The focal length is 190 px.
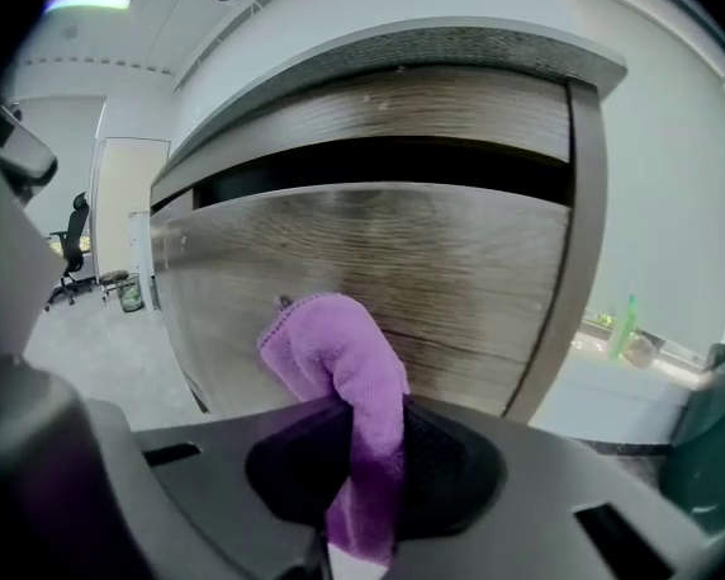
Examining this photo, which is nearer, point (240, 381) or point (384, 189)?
point (384, 189)

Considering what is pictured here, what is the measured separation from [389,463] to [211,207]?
221mm

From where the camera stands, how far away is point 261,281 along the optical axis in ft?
0.42

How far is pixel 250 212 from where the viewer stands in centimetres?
12.0

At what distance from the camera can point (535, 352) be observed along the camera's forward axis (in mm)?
78

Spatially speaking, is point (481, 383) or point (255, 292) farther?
point (255, 292)

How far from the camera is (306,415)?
0.07 meters

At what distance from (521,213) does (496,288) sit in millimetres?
38

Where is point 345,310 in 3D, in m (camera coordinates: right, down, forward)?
(-0.009, 0.011, 0.103)

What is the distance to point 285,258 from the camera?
11.7 centimetres

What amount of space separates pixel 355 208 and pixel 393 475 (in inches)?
5.44

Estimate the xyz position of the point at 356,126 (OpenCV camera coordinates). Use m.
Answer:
(-0.005, -0.094, 0.092)

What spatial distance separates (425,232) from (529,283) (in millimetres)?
57

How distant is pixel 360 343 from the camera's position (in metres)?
0.10

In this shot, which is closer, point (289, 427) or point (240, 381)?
point (289, 427)

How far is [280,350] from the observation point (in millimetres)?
111

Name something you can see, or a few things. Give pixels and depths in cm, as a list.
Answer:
- purple cloth (339, 355): 9.6 cm
- sink cabinet (388, 278): 9.8 cm

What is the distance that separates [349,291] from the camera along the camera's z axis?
0.11m
